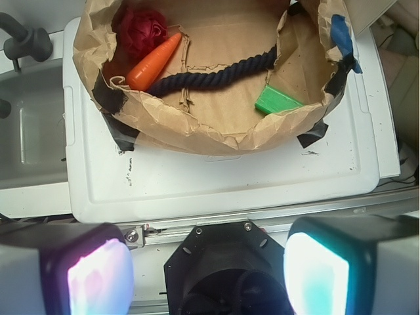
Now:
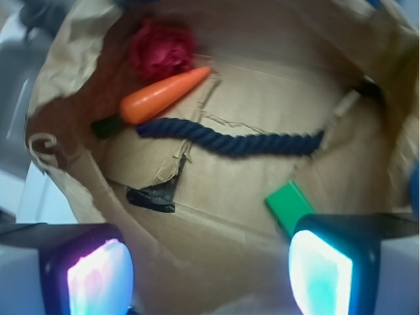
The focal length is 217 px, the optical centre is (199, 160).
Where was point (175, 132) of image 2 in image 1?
[175, 84]
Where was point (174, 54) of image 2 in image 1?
[155, 28]
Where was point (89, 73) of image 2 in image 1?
[114, 47]
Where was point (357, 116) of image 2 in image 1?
[293, 30]
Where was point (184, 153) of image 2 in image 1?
[186, 98]
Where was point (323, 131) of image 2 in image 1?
[274, 46]
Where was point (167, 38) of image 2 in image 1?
[144, 19]
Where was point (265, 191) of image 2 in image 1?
[252, 103]
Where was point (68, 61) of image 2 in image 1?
[95, 43]
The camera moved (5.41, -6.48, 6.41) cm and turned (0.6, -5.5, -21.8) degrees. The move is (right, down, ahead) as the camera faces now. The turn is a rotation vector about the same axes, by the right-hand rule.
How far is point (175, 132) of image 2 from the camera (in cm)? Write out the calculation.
Same point in image 1: (175, 84)
Lens distortion: small
Without the rotation = (175, 84) rotated by (-0.6, 5.5, 21.8) degrees = (225, 87)
Disparity in x = 225 - 175 = 50 px
Pixels from centre = 225 - 199 = 26 px
Depth = (focal length * move right - pixels from centre * move ahead) / disparity = (217 * 5.41 - 26 * 6.41) / 50 = (1173.97 - 166.66) / 50 = 1007.31 / 50 = 20.1 cm
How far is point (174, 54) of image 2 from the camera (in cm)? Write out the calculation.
Same point in image 1: (155, 28)
Lens distortion: too large to triangulate
Depth by eye: about 18.9 cm
